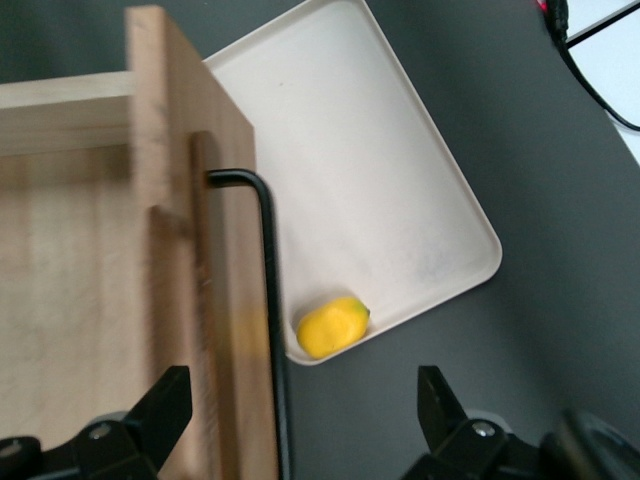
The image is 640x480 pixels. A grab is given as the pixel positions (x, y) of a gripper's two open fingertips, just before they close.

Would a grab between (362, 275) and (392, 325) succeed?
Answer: No

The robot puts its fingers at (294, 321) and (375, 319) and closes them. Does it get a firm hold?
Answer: Yes

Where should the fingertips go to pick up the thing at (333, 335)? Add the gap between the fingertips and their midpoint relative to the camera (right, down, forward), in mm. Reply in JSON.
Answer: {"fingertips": [[320, 295], [349, 352]], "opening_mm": 70, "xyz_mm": [11, 92, 428]}

